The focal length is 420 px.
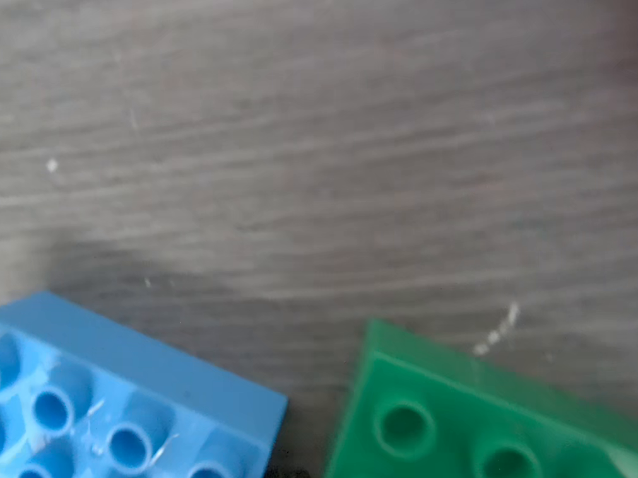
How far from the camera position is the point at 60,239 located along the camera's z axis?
96 millimetres

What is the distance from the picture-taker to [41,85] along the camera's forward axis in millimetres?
93

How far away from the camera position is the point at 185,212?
0.092 metres

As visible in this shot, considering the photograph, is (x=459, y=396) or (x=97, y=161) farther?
(x=97, y=161)

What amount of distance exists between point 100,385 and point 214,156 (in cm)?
4.9

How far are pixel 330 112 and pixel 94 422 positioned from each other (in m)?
0.074

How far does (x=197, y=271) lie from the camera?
9.3 cm

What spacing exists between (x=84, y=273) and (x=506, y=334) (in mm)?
93

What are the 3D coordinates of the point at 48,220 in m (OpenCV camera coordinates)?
(-0.064, -0.004, 0.096)

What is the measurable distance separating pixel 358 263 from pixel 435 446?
3.4 centimetres

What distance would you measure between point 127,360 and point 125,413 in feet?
0.035

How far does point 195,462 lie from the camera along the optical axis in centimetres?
7.4

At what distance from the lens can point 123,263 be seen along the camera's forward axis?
0.095m

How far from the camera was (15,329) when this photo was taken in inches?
3.17

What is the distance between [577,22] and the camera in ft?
0.259

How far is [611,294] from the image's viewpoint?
8.3 centimetres

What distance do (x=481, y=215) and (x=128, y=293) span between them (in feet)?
0.256

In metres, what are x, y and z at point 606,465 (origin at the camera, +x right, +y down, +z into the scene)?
(0.044, 0.033, 0.068)

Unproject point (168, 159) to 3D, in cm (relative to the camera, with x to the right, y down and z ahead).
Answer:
(-3.3, -1.6, 9.1)

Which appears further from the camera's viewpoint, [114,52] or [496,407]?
[114,52]
